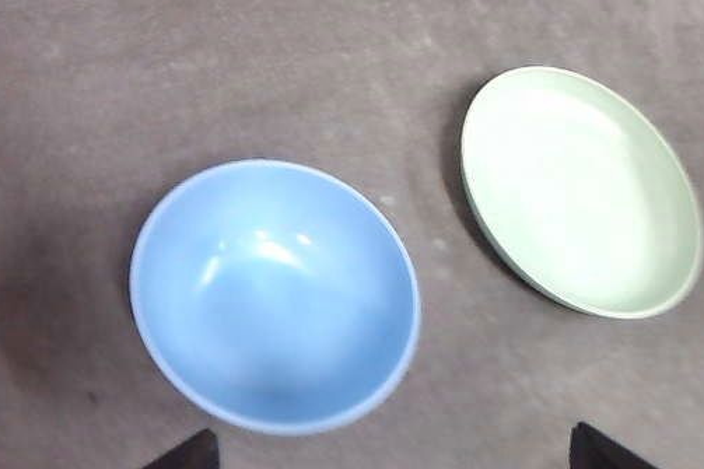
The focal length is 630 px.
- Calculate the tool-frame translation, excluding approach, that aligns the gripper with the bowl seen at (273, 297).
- 68 mm left / 52 mm down
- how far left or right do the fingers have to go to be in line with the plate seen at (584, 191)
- 139 mm right
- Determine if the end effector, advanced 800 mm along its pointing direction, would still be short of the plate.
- no
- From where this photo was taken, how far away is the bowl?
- 344 mm
